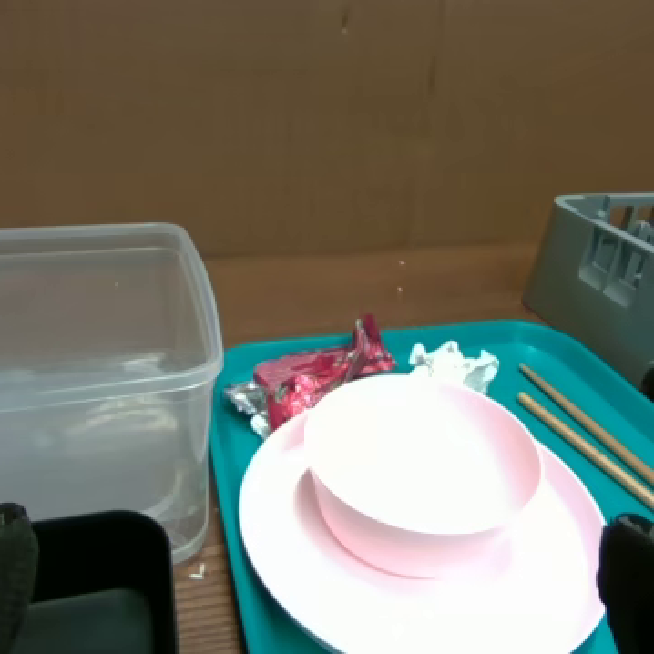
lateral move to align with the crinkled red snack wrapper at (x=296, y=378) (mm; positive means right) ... -16
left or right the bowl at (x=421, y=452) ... right
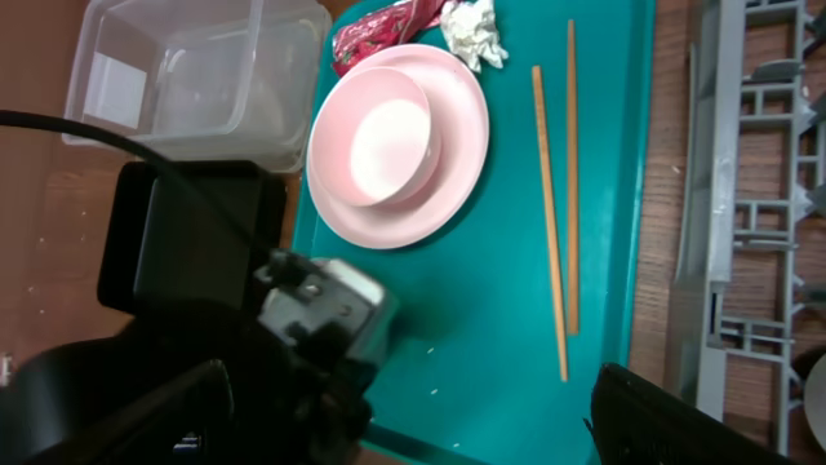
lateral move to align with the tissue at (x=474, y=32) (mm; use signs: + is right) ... 50
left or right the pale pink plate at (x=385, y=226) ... left
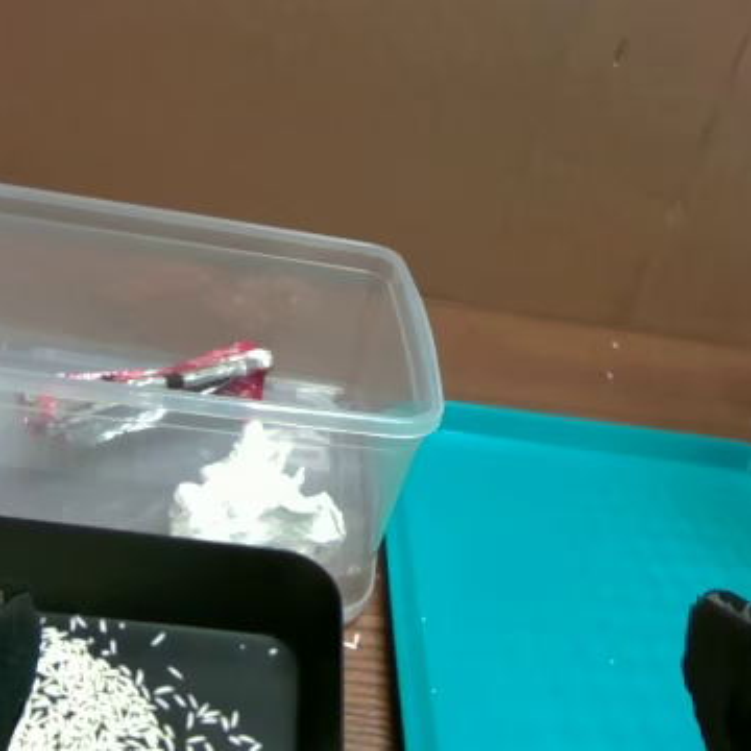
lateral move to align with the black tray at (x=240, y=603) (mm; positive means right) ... -50
